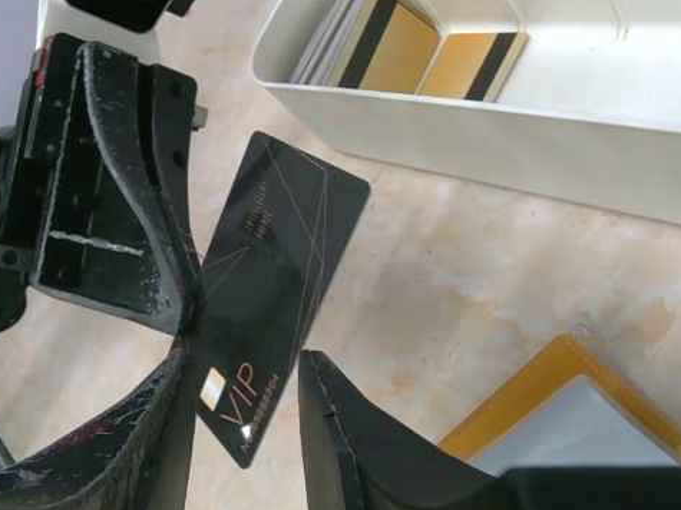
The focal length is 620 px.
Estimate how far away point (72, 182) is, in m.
0.240
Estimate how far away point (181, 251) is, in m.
0.210
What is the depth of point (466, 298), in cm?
30.9
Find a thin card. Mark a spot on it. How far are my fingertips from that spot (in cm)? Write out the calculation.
Where the fingertips would meet: at (249, 363), depth: about 14.9 cm
Thin card: at (297, 201), depth: about 16.9 cm
Ahead = object depth - fingertip depth = 16.9 - 14.9 = 2.0 cm
Right of the fingertips: about 1.3 cm
Down from the fingertips: about -4.1 cm
Total distance = sqrt(ahead^2 + right^2 + down^2) = sqrt(2.0^2 + 1.3^2 + (-4.1)^2) = 4.7 cm
